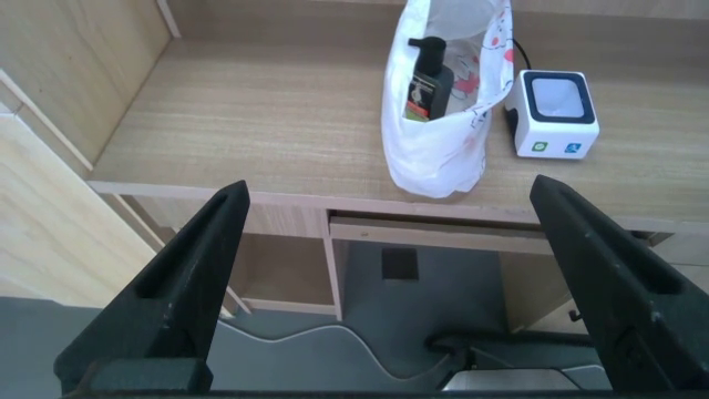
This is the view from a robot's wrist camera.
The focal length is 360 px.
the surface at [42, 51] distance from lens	39.7 centimetres
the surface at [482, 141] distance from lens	44.3 centimetres
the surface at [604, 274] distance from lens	9.1 centimetres
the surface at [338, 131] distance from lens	51.0 centimetres
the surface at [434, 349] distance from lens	97.8 centimetres
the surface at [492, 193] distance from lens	45.4 centimetres
